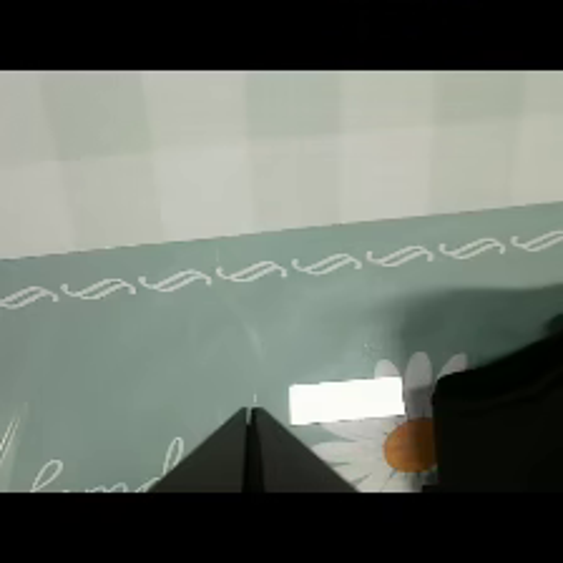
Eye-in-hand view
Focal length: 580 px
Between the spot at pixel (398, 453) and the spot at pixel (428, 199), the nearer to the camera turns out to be the spot at pixel (428, 199).
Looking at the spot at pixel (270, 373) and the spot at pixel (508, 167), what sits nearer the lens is the spot at pixel (508, 167).
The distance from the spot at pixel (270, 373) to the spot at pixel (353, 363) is 4.6 cm.
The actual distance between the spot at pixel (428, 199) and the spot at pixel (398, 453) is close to 15.6 cm.
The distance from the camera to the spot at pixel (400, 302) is 30.3 cm.
